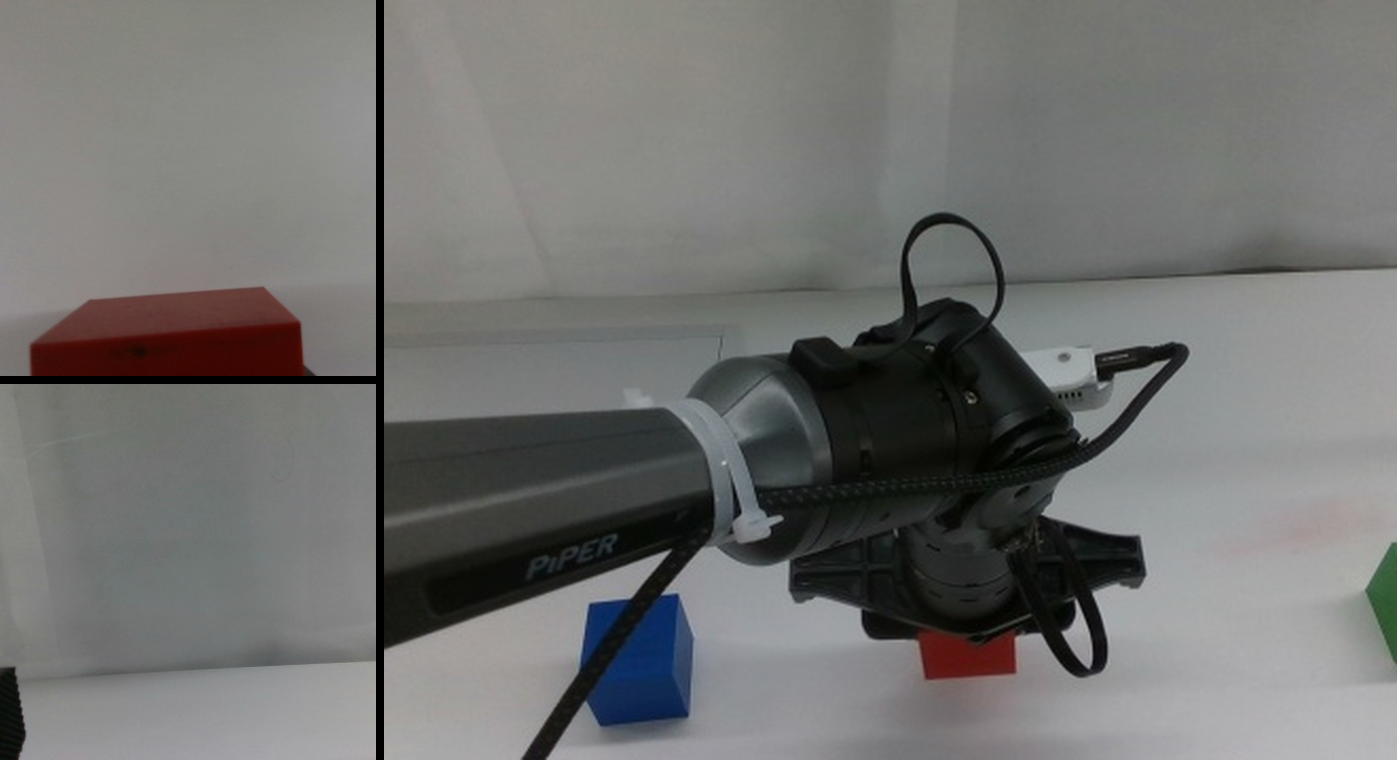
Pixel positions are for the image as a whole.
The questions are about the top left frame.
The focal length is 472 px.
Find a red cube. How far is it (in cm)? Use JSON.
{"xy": [169, 333], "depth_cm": 10.4}
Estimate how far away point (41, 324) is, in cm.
17.0
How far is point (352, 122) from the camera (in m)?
0.161
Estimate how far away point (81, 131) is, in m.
0.163
